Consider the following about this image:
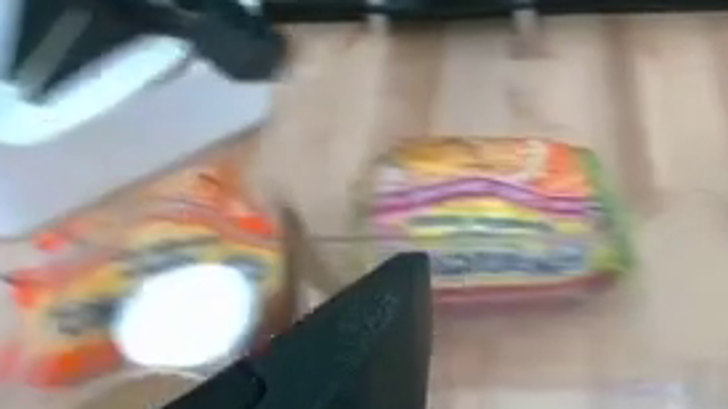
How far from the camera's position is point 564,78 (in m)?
0.561

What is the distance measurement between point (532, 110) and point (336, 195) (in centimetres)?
13.7

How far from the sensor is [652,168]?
19.00 inches

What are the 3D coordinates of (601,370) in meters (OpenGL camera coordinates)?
(0.109, -0.076, -0.387)

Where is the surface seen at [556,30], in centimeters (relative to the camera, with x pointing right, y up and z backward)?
(13.9, 12.6, -60.5)

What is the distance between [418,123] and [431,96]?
0.030 m

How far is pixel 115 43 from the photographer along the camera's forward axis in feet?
1.374

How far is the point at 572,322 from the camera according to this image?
41.1 centimetres

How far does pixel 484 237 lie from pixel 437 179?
0.046 meters

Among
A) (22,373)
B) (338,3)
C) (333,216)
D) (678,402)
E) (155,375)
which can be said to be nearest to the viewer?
(155,375)

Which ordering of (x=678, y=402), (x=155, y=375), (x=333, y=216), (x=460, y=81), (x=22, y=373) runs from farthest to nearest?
(x=460, y=81), (x=333, y=216), (x=22, y=373), (x=678, y=402), (x=155, y=375)

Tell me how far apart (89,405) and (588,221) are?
23.9 centimetres

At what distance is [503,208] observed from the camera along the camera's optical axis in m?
0.422

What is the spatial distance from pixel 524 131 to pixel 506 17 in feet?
0.438

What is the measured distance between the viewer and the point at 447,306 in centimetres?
40.7

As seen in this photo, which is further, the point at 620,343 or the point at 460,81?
the point at 460,81

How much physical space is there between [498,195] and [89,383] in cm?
20.6

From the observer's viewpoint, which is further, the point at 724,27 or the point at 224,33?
the point at 724,27

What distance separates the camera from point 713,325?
1.292 ft

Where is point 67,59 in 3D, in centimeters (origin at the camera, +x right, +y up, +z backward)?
(-13.2, 6.7, -42.0)

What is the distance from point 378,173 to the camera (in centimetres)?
44.6

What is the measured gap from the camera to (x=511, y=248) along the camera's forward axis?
0.403 meters
